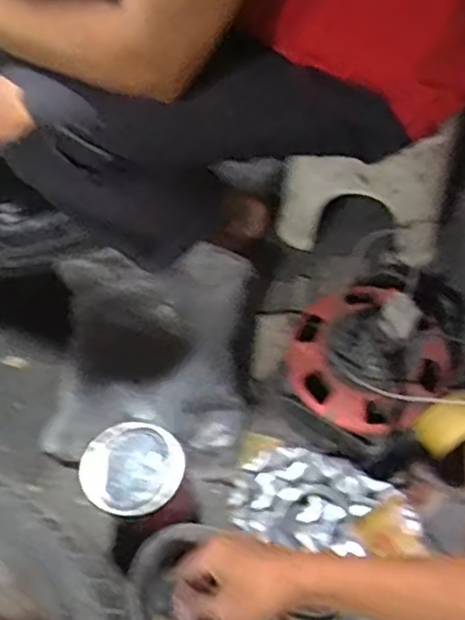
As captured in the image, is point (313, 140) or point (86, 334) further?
point (86, 334)

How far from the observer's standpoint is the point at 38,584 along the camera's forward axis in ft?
2.195

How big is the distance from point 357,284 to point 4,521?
52.1 cm

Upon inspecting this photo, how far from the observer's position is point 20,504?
2.354ft

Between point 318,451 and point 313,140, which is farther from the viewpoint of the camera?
point 318,451

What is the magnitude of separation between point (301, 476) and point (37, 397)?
37.5 centimetres

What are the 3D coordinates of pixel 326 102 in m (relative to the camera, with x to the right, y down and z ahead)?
(0.098, -0.216, 0.704)

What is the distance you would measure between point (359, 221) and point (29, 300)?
482mm

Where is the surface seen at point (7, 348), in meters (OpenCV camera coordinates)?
(-0.310, 0.053, 0.996)

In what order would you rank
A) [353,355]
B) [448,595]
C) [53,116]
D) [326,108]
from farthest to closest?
[353,355] → [326,108] → [53,116] → [448,595]

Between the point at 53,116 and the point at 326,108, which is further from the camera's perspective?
the point at 326,108

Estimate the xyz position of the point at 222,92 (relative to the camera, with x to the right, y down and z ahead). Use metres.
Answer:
(-0.009, -0.232, 0.734)

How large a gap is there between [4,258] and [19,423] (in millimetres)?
222

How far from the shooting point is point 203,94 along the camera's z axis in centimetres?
74.5

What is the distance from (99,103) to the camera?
644 millimetres

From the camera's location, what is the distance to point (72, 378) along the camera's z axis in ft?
2.950

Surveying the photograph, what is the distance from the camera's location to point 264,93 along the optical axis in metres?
0.719

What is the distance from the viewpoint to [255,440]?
88.0cm

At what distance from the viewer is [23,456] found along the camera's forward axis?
90.8cm

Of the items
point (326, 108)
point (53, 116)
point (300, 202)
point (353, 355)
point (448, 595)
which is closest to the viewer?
point (448, 595)

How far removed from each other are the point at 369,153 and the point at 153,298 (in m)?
0.322

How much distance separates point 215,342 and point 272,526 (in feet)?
0.774

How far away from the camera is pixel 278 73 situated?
69.0 cm
